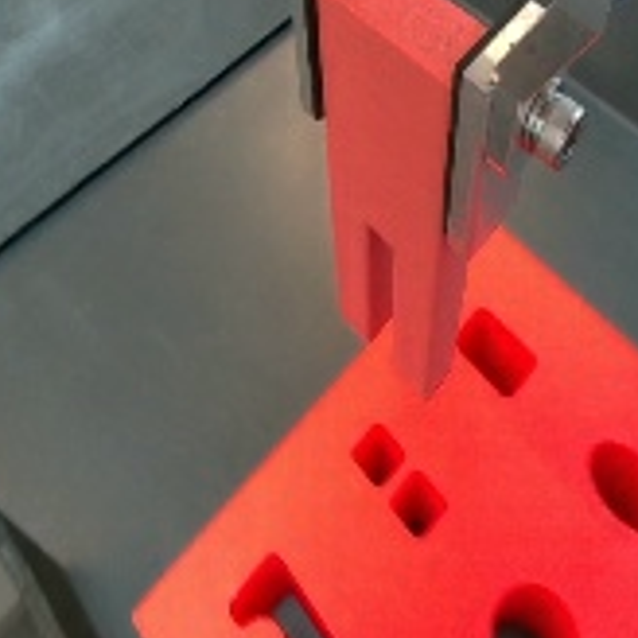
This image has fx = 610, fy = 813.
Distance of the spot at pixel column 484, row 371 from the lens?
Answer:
about 33.4 cm
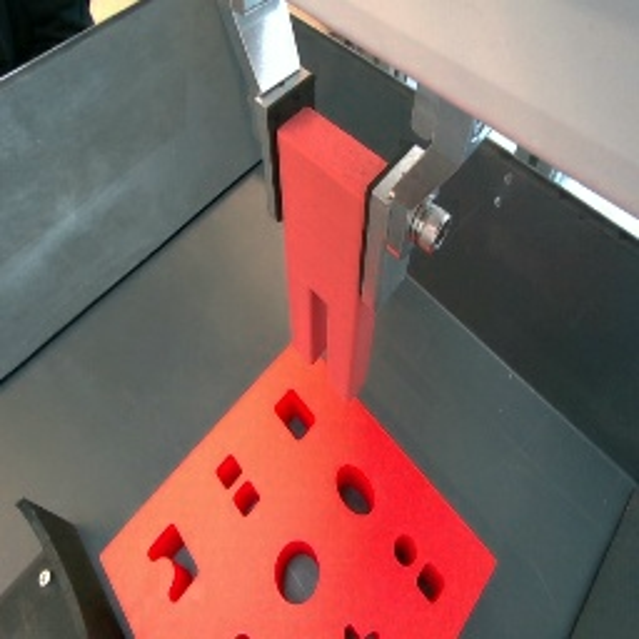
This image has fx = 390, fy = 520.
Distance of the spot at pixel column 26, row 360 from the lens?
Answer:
about 45.8 cm
